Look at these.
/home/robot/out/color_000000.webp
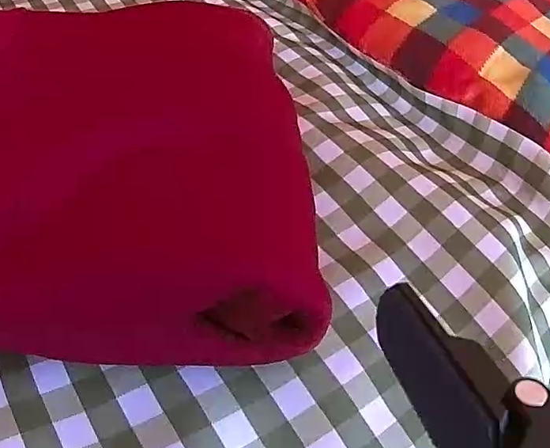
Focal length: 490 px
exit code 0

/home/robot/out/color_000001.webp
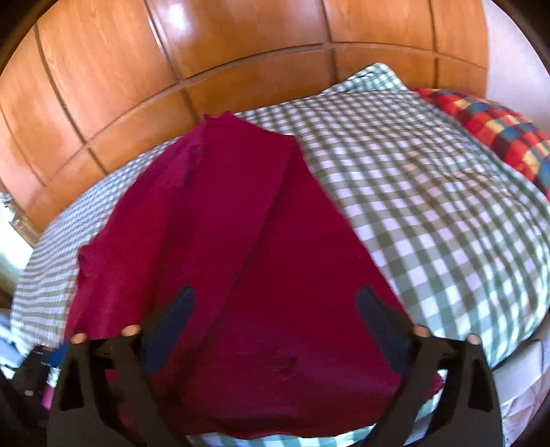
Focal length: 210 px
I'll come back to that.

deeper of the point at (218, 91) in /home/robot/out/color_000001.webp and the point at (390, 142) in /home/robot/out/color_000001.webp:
the point at (218, 91) in /home/robot/out/color_000001.webp
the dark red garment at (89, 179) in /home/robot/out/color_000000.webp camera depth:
0.182 meters
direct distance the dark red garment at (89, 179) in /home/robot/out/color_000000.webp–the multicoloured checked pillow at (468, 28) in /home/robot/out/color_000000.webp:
0.332 meters
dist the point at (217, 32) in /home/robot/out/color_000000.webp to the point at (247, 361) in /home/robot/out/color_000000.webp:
0.200 meters
